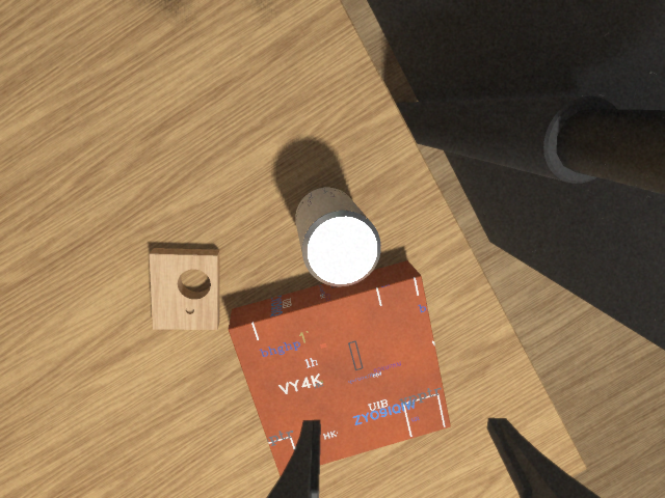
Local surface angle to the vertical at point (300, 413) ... 90 degrees
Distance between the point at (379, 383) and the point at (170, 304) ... 23.8 cm
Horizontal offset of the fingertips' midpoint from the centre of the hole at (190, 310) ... 16.9 cm
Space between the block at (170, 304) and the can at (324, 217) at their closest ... 8.5 cm
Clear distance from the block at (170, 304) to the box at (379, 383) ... 1.3 cm
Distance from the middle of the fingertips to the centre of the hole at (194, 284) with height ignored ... 14.7 cm
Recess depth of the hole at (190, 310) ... 0.4 cm
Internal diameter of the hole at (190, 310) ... 0.9 cm
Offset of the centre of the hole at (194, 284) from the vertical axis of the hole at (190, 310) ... 3.0 cm
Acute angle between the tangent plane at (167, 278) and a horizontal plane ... 0 degrees
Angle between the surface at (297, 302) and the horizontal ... 90 degrees
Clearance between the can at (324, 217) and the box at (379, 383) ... 4.0 cm
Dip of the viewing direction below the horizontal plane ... 72 degrees
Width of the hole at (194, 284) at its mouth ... 3.3 cm
